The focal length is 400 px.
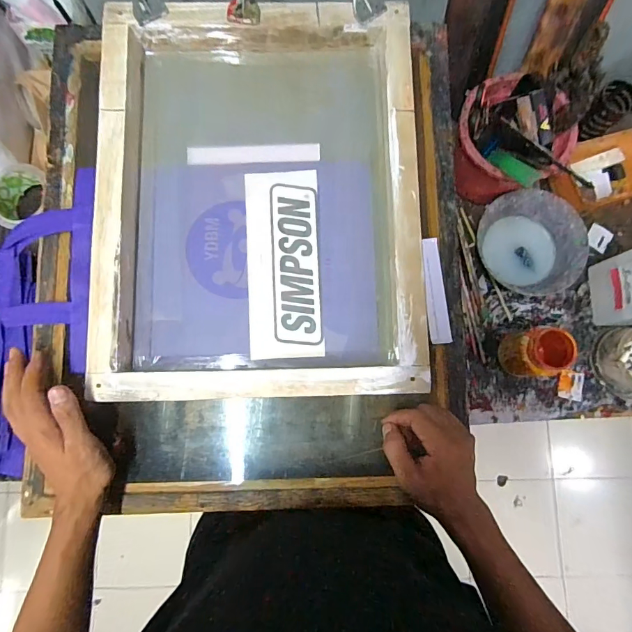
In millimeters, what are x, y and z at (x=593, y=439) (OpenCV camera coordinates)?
(979, 438, 1394)

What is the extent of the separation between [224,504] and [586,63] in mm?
728

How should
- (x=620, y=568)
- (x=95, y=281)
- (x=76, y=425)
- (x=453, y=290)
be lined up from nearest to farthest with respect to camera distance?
1. (x=76, y=425)
2. (x=95, y=281)
3. (x=453, y=290)
4. (x=620, y=568)

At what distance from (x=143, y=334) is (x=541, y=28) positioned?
0.678 m

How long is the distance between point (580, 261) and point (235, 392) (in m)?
0.517

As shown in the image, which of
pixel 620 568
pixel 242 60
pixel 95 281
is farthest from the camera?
pixel 620 568

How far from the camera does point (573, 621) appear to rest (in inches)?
46.62

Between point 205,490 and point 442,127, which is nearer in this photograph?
point 205,490

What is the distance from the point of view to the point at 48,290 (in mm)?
475

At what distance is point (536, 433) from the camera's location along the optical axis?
1.321 m

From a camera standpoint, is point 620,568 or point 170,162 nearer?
point 170,162

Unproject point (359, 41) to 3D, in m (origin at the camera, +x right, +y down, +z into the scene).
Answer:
(0.053, -0.336, 0.500)

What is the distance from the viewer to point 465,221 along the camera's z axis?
64.3 cm

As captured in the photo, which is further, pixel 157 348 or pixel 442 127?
pixel 442 127

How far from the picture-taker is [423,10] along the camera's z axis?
62.0 centimetres

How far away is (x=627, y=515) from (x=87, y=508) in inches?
64.41

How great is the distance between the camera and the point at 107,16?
47.3 cm

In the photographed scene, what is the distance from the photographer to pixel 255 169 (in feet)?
1.633

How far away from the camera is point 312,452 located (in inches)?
17.69

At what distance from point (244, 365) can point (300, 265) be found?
13.4 cm

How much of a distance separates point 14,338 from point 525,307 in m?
0.774

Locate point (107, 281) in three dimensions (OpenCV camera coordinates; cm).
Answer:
(-22.3, -3.7, 43.0)

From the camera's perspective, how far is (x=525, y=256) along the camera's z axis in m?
0.619
